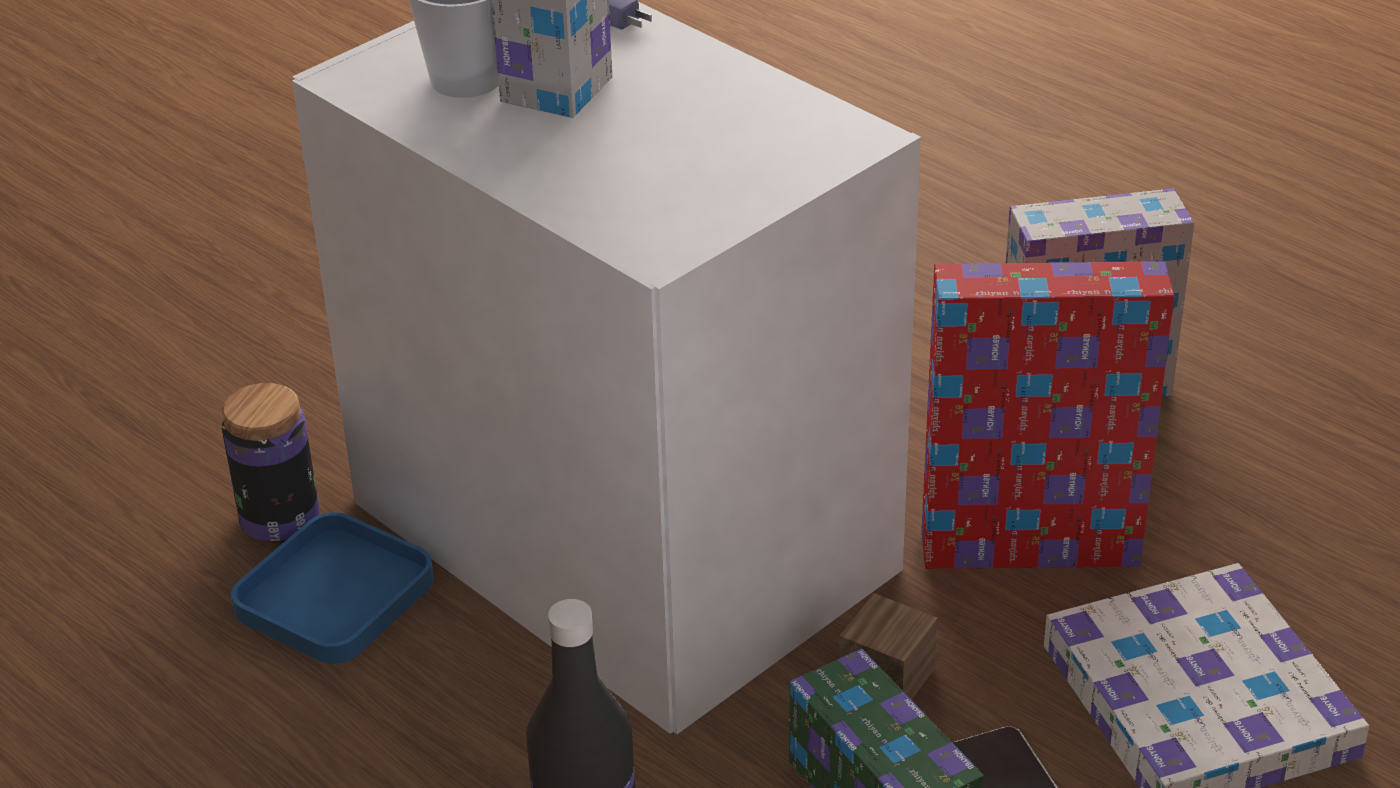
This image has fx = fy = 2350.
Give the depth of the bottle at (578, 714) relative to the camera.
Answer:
1.64 meters.
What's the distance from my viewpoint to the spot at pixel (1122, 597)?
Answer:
2.00 meters.
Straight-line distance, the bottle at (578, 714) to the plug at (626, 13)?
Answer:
0.62 meters.
